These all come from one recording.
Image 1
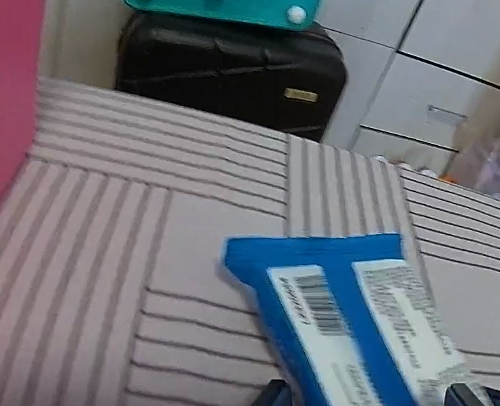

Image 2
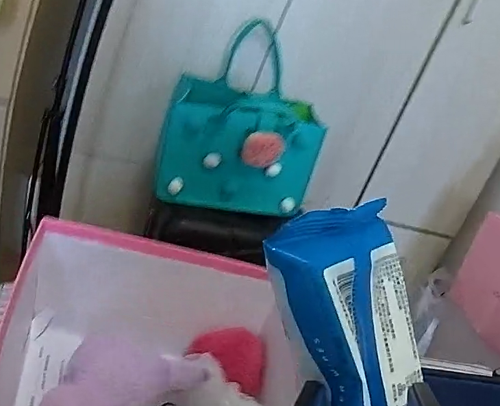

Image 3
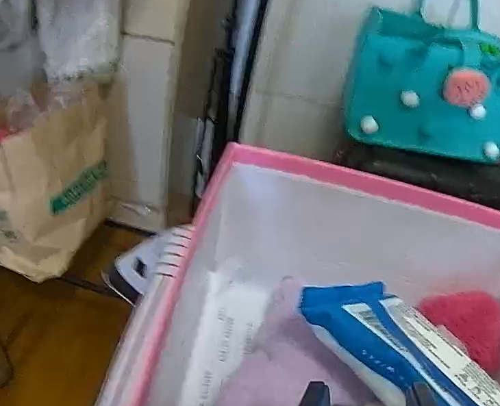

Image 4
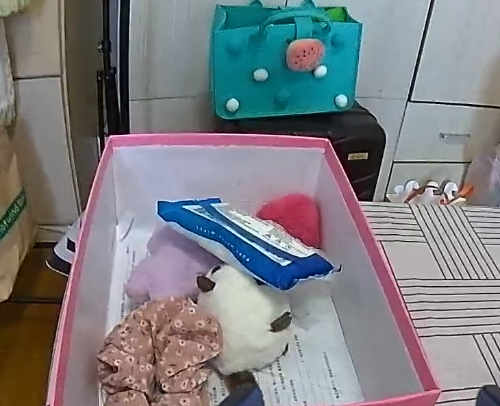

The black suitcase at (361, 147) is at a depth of 1063 millimeters.
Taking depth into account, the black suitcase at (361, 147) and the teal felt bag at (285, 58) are 254 millimeters apart.
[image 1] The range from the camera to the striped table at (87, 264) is 188 millimeters.
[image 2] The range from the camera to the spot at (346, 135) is 1156 millimeters.
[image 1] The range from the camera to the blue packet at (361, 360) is 164 millimeters.
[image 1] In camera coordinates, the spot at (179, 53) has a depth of 710 millimeters.
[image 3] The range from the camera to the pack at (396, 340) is 208 millimeters.
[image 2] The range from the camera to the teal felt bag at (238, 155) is 930 millimeters.
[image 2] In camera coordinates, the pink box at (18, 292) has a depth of 294 millimeters.
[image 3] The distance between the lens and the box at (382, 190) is 287 millimeters.
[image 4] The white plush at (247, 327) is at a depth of 346 millimeters.
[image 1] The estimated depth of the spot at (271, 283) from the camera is 182 millimeters.
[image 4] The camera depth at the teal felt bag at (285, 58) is 968 millimeters.
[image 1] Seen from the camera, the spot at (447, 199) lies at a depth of 297 millimeters.
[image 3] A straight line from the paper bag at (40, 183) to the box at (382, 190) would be 776 millimeters long.
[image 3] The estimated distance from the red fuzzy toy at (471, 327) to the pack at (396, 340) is 114 millimeters.
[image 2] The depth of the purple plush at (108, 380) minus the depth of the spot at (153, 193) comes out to -730 millimeters.
